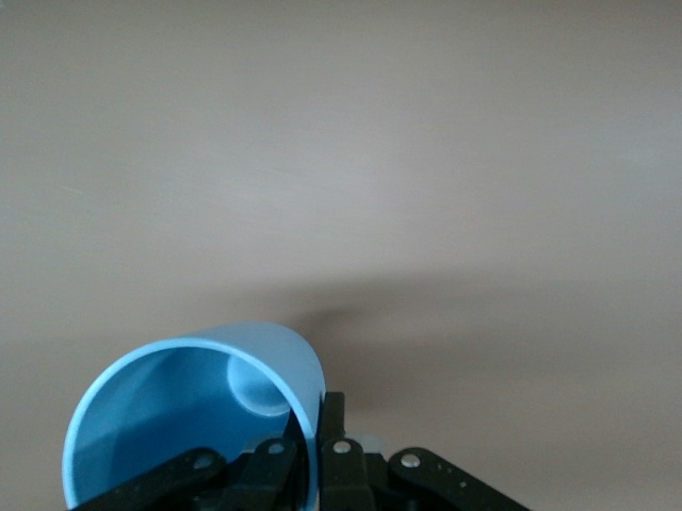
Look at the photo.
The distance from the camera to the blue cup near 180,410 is 0.181 m.
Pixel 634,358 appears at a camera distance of 0.345 m.
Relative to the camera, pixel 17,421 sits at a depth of 0.329 m.
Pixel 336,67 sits 0.314 m from the camera.
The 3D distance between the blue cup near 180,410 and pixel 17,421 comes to 0.249 m.
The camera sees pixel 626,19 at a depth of 0.319 m.
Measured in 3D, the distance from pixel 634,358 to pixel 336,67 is 0.342 m.
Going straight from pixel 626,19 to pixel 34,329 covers 0.522 m.
